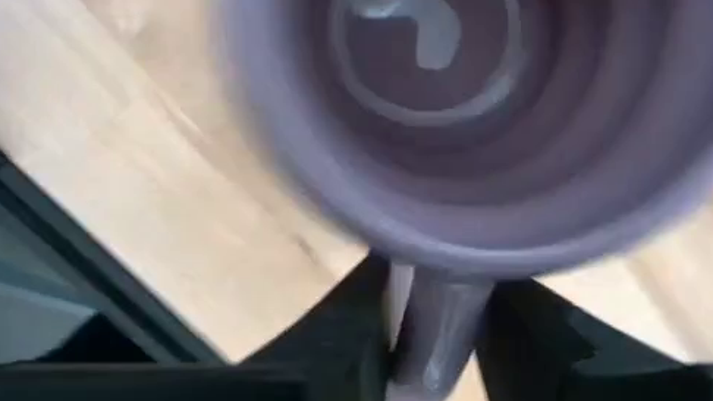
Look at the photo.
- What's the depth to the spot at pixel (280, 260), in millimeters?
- 187 millimeters, roughly.
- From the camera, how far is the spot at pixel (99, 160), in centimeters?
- Roughly 18.3 centimeters.
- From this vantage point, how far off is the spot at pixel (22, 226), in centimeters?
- I'd estimate 18.3 centimeters.
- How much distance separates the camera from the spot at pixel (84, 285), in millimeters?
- The camera is 192 millimeters from the spot at pixel (84, 285).
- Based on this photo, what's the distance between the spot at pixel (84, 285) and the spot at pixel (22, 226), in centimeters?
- I'd say 3.0 centimeters.
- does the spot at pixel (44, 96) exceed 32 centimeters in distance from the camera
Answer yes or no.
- no
